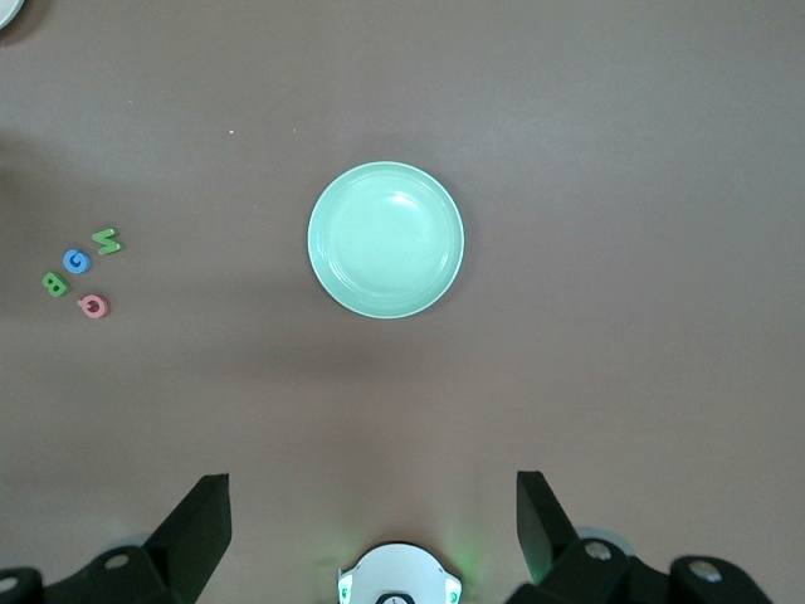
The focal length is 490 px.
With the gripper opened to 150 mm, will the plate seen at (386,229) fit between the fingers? No.
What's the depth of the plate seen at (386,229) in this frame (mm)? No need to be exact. 635
